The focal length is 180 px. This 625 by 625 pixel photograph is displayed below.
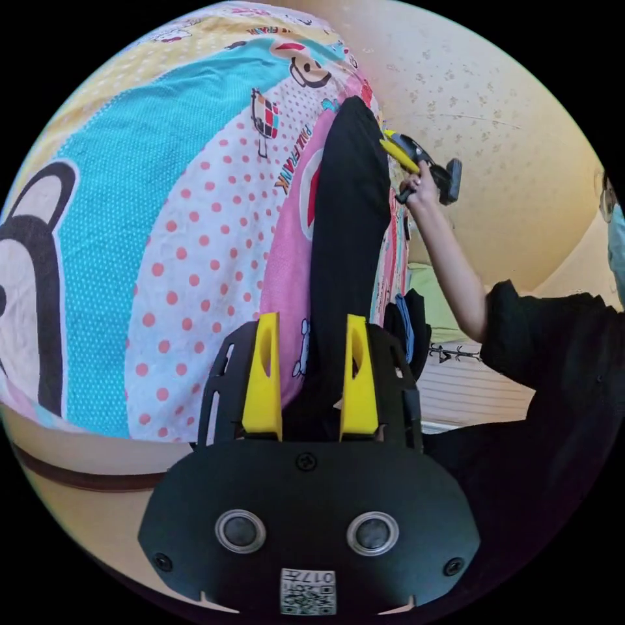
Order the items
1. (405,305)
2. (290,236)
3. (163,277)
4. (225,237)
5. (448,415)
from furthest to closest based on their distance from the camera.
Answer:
(448,415), (405,305), (290,236), (225,237), (163,277)

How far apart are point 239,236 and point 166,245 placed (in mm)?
60

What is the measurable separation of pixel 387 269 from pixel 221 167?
75.3 centimetres

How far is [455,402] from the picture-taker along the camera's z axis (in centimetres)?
189.0

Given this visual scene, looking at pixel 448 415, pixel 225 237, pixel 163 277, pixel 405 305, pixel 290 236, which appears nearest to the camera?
pixel 163 277

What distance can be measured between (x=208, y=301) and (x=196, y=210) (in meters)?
0.065

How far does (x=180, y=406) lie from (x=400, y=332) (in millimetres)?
800

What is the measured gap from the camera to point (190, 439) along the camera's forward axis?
10.4 centimetres

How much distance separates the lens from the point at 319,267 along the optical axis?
24.7cm

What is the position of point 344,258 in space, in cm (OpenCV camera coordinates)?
(4.7, -10.2, 29.4)

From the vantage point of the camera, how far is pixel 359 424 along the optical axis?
0.063 meters

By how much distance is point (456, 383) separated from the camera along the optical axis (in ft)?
6.295

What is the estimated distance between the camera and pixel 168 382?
0.089 m

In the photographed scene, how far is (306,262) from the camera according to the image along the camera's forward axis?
0.740 feet

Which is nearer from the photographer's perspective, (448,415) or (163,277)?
(163,277)

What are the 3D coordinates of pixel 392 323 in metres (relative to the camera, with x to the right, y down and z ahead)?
(0.335, 0.016, 0.765)

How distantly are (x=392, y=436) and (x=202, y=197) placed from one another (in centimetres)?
17.6

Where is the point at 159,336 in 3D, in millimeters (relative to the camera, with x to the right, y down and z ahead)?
(-93, 10, 85)

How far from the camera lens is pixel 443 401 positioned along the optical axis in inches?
78.51

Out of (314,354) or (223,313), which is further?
(314,354)

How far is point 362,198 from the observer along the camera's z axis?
318mm

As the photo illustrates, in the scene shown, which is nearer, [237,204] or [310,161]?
[237,204]

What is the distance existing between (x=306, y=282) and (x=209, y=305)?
0.439 ft
